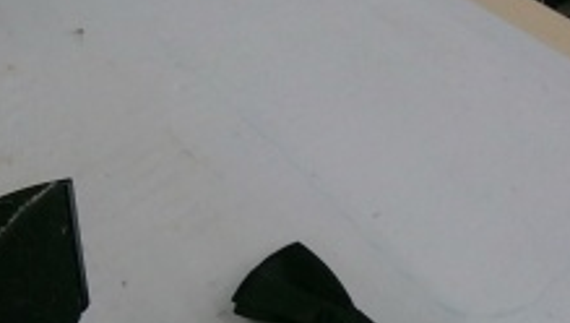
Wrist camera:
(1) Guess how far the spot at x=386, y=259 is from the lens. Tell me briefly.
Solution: The spot at x=386, y=259 lies at roughly 25.5 cm from the camera.
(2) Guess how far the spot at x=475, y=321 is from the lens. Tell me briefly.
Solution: The spot at x=475, y=321 lies at roughly 23.6 cm from the camera.
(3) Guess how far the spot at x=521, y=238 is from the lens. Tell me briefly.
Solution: The spot at x=521, y=238 lies at roughly 26.6 cm from the camera.
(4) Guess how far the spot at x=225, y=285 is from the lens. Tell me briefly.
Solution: The spot at x=225, y=285 lies at roughly 24.3 cm from the camera.
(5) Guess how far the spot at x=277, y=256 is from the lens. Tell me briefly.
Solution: The spot at x=277, y=256 lies at roughly 24.4 cm from the camera.
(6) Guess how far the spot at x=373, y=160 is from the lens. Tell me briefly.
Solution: The spot at x=373, y=160 lies at roughly 29.8 cm from the camera.
